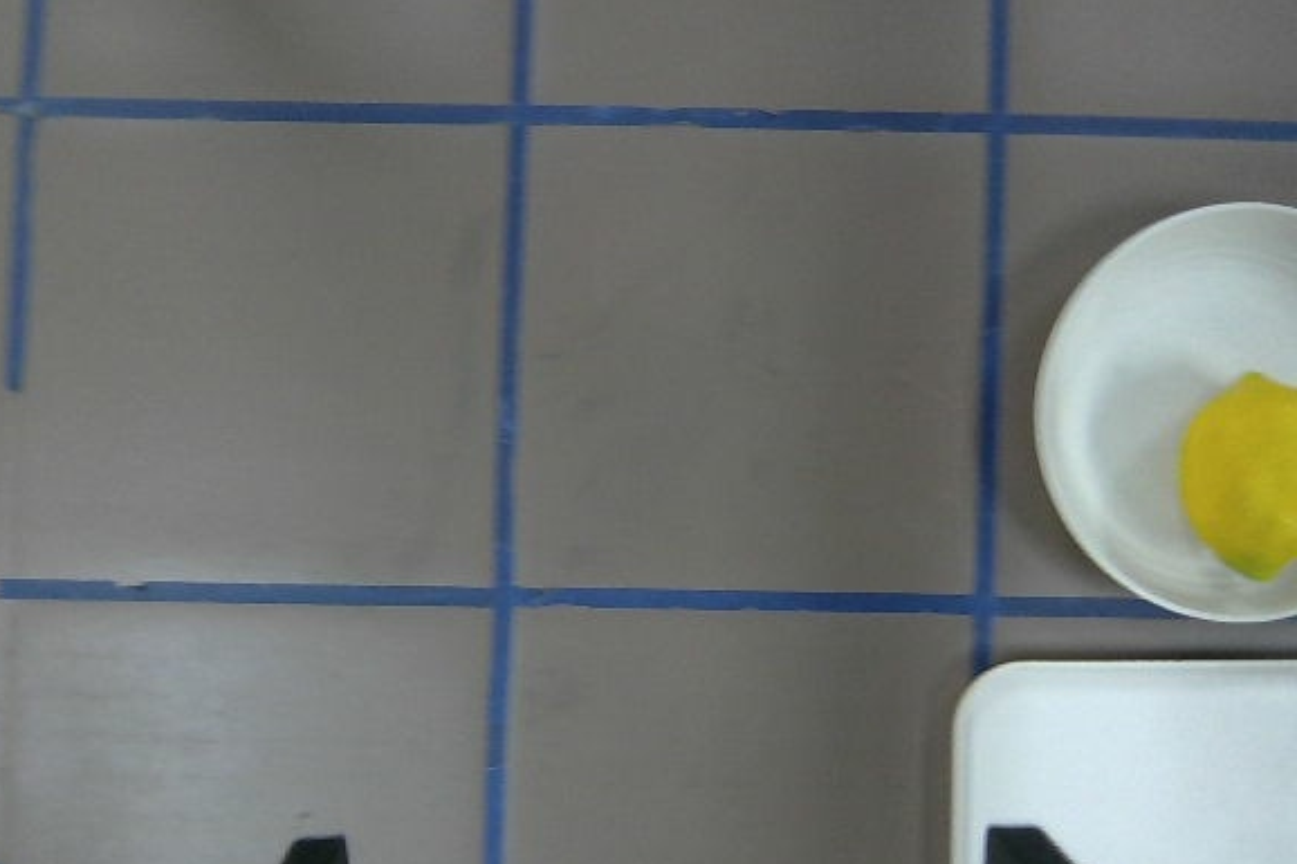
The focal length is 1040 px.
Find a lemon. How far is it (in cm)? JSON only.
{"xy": [1239, 447], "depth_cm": 46.5}
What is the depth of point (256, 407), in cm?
51.4
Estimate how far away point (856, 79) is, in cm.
51.4
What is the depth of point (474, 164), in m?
0.51
